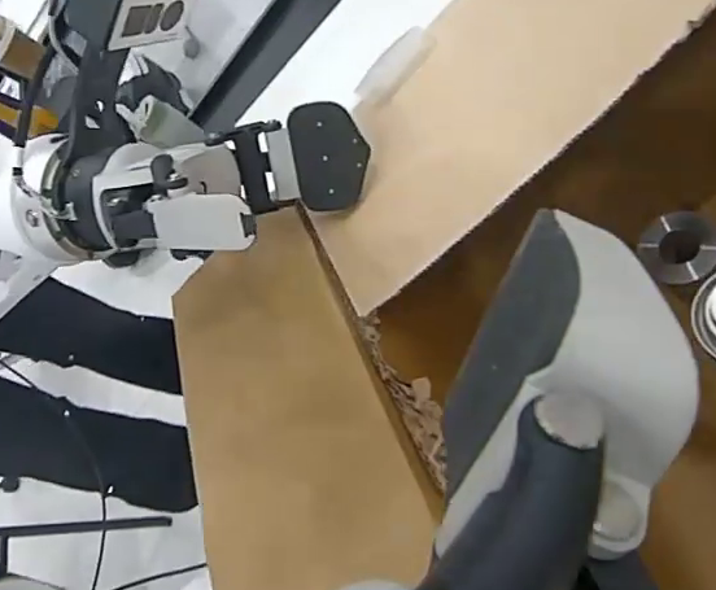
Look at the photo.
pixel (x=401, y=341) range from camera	33.0 centimetres.
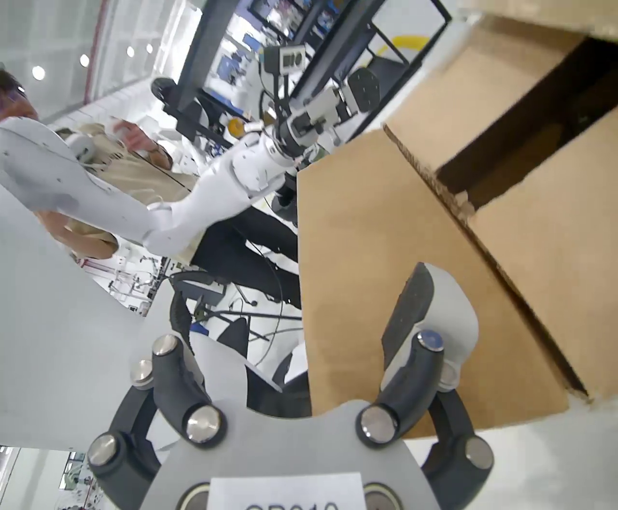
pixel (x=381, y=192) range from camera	21.9 centimetres.
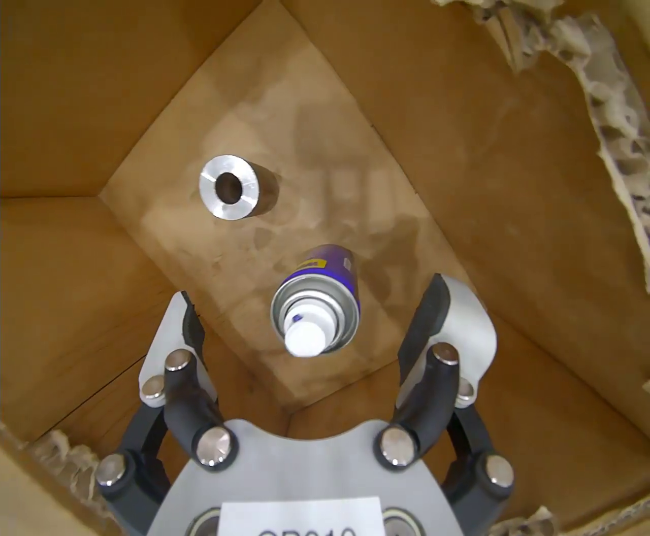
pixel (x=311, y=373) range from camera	23.8 centimetres.
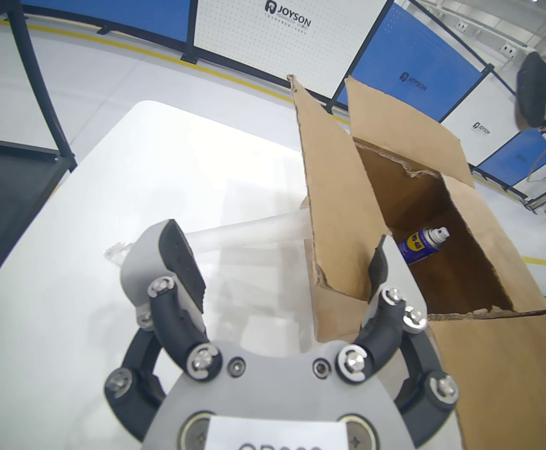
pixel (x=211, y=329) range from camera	23.8 centimetres.
